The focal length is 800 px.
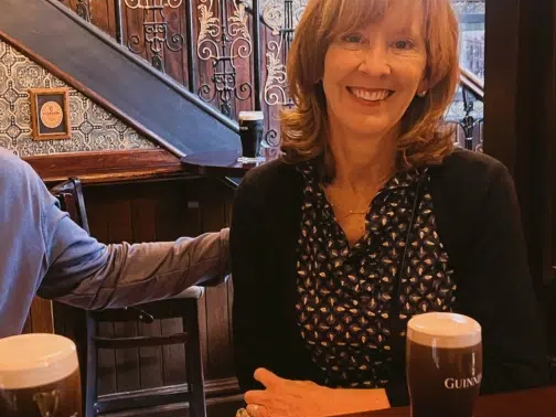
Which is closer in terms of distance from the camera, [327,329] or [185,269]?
[327,329]

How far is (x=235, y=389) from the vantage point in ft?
11.4

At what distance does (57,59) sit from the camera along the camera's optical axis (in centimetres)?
347

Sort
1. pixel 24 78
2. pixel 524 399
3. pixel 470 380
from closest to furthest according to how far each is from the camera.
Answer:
1. pixel 470 380
2. pixel 524 399
3. pixel 24 78

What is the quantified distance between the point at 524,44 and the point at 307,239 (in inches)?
23.6

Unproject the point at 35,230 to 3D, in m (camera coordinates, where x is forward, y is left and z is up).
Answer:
(1.53, 0.48, -0.04)

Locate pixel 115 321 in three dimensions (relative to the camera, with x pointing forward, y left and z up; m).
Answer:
(2.88, 0.60, -0.41)

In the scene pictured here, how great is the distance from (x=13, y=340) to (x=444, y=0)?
102 centimetres

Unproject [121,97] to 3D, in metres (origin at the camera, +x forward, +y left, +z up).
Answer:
(3.61, 0.72, 0.51)

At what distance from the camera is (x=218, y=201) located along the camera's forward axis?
12.3ft

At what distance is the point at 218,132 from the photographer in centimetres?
385

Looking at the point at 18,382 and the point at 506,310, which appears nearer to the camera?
the point at 18,382

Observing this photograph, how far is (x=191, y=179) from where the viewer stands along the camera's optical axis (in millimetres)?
3628

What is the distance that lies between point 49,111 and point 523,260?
2528 mm

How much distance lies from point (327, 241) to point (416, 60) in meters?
0.36

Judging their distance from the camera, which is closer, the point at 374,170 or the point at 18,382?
the point at 18,382

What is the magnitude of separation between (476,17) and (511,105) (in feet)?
17.7

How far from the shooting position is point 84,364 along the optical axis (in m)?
2.76

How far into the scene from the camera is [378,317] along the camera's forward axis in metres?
1.42

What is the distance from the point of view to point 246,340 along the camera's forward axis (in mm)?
1547

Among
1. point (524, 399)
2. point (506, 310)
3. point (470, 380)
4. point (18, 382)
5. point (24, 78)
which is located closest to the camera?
point (18, 382)

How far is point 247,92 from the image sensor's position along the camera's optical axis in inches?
168

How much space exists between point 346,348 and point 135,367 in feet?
6.90
